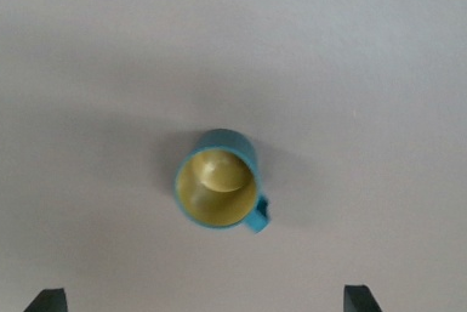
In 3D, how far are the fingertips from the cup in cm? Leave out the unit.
36.4
